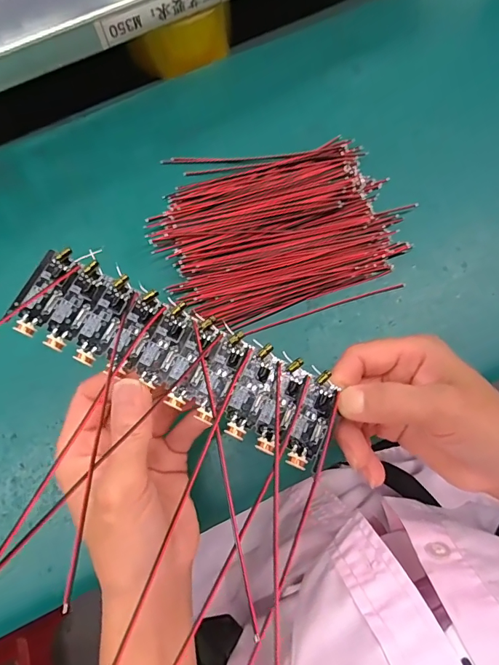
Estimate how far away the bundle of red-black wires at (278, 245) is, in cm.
29.2
